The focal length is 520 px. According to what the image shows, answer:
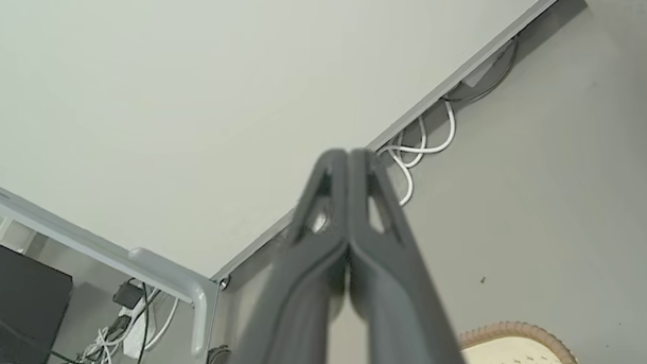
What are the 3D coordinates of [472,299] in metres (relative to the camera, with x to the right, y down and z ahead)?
(0.190, 0.150, 0.668)

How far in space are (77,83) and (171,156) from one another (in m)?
0.183

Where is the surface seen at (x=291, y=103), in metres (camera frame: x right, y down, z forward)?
(-0.052, -0.126, 0.826)

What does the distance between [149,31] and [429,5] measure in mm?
402

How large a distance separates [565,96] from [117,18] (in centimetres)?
63.8

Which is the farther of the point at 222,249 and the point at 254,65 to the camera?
the point at 222,249

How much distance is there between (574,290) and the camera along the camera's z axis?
567mm

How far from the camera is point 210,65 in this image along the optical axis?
0.774 meters

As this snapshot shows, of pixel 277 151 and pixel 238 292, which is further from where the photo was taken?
pixel 238 292

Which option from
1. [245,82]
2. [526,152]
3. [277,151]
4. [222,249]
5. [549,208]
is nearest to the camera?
[549,208]

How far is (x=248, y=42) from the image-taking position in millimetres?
753

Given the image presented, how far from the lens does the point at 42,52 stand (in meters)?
0.747

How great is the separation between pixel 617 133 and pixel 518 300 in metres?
0.239

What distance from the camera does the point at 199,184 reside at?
0.928 m

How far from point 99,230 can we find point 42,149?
0.647 feet

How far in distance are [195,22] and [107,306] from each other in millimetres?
1284

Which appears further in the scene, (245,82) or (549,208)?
(245,82)

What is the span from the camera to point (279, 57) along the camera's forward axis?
2.532 ft

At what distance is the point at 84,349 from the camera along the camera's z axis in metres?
1.706

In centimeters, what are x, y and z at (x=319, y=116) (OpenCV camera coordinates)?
(-0.7, -10.9, 84.6)

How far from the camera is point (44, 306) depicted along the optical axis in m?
2.016

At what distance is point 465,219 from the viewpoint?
74.5cm

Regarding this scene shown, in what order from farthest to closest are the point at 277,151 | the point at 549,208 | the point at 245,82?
1. the point at 277,151
2. the point at 245,82
3. the point at 549,208
